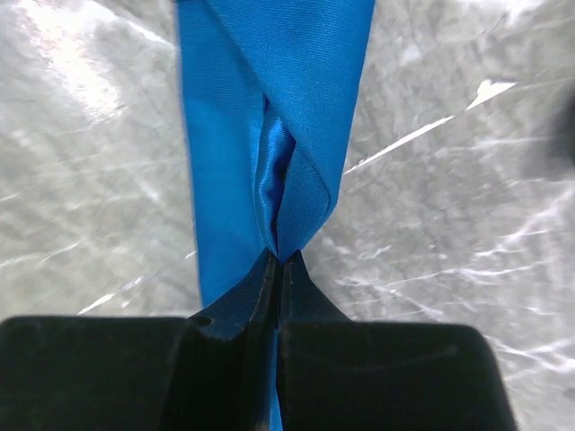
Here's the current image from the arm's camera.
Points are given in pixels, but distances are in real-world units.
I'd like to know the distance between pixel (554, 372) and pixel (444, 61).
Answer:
10.1 in
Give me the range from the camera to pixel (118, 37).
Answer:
5.8 in
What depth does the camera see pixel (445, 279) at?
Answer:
8.7 in
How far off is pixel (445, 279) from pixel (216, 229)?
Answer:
5.7 in
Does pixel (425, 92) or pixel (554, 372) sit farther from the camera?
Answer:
Pixel (554, 372)
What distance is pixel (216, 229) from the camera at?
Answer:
6.9 in
